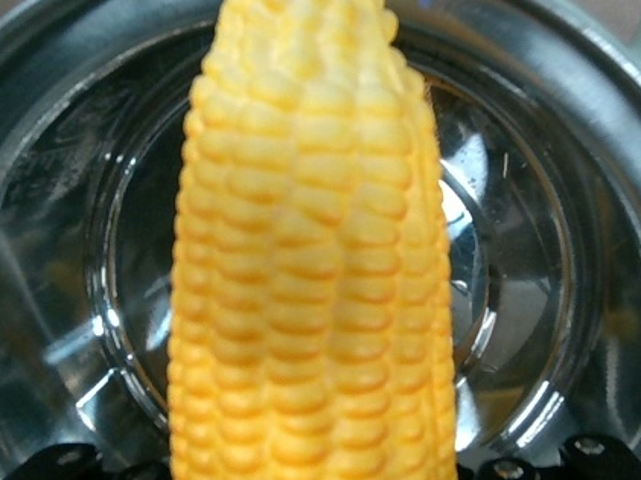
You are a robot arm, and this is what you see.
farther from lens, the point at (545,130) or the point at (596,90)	the point at (545,130)
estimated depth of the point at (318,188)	3.6 inches
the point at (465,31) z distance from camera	4.9 inches
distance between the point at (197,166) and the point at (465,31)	2.7 inches
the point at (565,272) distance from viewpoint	7.2 inches
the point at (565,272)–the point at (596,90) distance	2.9 inches
